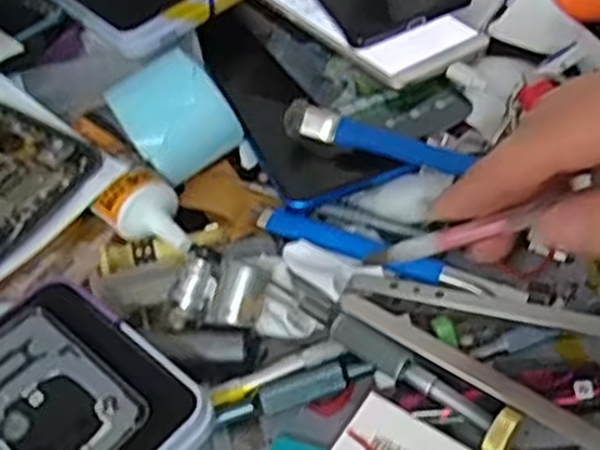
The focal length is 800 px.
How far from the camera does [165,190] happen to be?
37.5 cm

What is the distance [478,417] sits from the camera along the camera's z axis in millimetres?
298

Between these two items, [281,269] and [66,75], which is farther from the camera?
[66,75]

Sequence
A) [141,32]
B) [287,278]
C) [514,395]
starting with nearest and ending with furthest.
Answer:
[514,395], [287,278], [141,32]

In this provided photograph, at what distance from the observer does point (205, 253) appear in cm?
34.3

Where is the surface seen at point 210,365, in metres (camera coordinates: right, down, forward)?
(-0.036, 0.057, 0.339)

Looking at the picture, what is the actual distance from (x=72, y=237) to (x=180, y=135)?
0.224 ft

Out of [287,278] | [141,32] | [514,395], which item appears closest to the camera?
[514,395]

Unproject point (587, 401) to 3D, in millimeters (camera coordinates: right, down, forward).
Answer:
(110, 67, 301)

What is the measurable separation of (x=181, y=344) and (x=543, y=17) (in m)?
0.26

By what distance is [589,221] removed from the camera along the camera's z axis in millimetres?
248

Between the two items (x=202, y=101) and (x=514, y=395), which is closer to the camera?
(x=514, y=395)

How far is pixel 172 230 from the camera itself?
0.36 m

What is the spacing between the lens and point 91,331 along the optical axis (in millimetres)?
322

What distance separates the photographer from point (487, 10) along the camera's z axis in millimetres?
445

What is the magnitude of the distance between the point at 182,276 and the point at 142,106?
0.09 metres

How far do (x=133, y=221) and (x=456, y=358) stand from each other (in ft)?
0.50

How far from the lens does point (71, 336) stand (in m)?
0.32

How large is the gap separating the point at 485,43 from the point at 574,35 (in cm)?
4.8

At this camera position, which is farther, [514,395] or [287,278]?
[287,278]

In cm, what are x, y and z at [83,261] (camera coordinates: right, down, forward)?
(-9.7, 1.6, 37.8)

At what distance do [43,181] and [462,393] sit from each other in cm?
20.4

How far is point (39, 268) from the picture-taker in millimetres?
375
